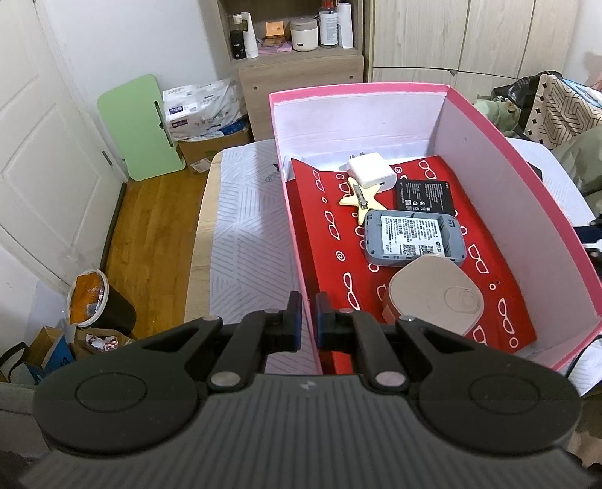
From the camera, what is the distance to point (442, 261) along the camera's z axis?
21.3cm

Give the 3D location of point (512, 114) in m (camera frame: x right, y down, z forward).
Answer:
(0.832, -0.478, 0.840)

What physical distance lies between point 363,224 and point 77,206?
1305 mm

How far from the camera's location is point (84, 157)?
1028 millimetres

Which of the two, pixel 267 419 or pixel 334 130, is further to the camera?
pixel 334 130

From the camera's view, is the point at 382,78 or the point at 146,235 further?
the point at 146,235

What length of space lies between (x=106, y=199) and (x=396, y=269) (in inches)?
59.10

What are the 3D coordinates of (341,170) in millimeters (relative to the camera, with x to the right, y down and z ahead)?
(41, -73, 325)

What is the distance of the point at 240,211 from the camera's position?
30.5cm

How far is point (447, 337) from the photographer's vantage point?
74mm

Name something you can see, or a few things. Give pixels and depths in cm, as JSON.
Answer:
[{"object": "beige case", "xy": [436, 297], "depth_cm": 19.2}, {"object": "black battery", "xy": [425, 194], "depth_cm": 27.9}, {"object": "pink box", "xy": [488, 124], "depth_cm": 22.0}, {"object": "grey router", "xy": [411, 239], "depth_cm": 24.9}, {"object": "white charger", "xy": [371, 171], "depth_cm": 29.4}, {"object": "star", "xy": [359, 199], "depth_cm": 27.4}]

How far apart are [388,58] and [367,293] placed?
0.933m

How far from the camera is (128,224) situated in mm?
1239

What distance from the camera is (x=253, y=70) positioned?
85.1 cm

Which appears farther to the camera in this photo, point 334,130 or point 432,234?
point 334,130

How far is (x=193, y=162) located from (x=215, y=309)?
3.964ft

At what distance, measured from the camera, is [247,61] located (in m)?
0.857

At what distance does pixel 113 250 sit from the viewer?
3.782 ft
